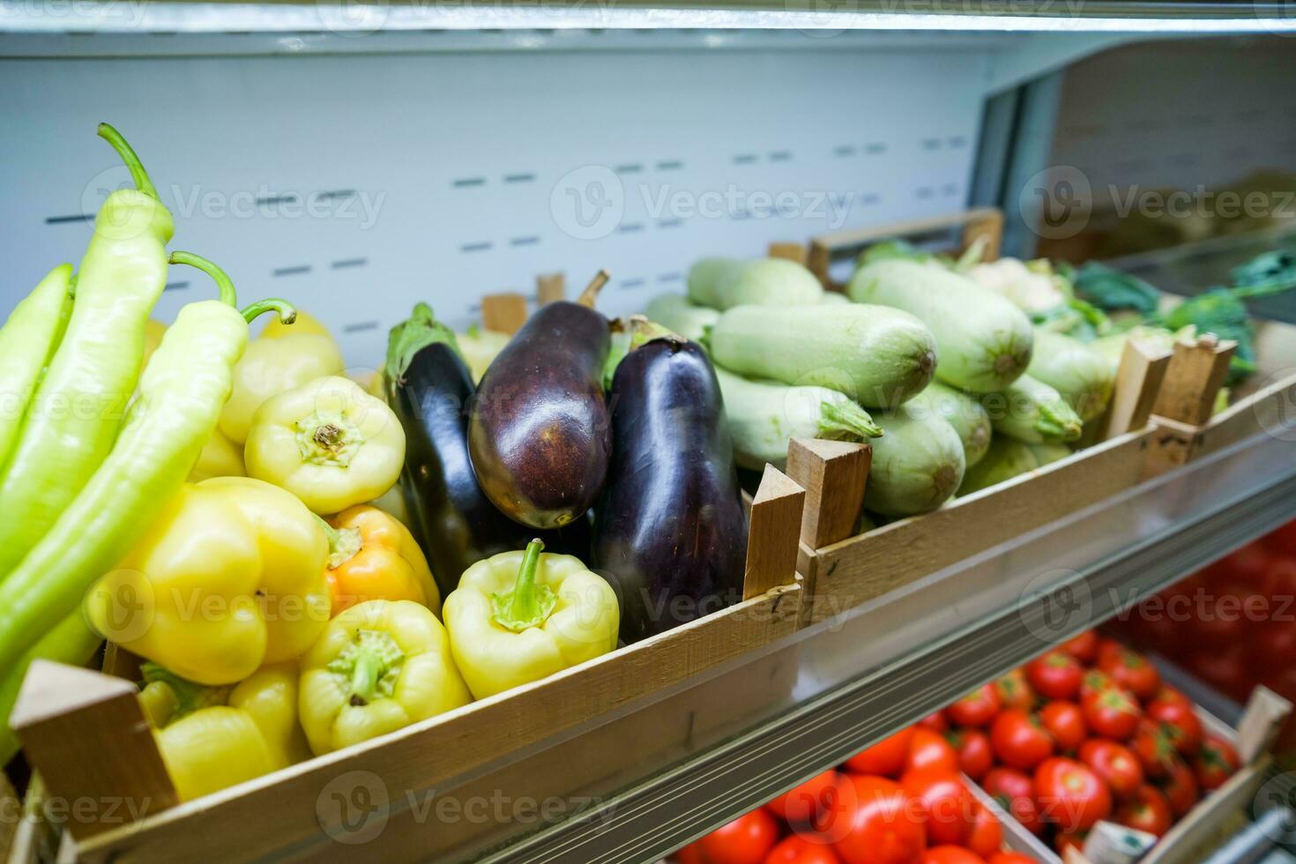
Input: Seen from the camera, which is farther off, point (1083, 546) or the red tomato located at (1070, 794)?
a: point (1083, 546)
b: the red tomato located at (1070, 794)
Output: b
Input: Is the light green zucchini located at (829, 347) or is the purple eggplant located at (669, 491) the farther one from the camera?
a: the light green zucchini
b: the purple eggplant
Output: a
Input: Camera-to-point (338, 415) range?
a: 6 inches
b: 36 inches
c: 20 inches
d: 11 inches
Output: c
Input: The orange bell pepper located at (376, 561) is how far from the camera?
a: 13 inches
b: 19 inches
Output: b
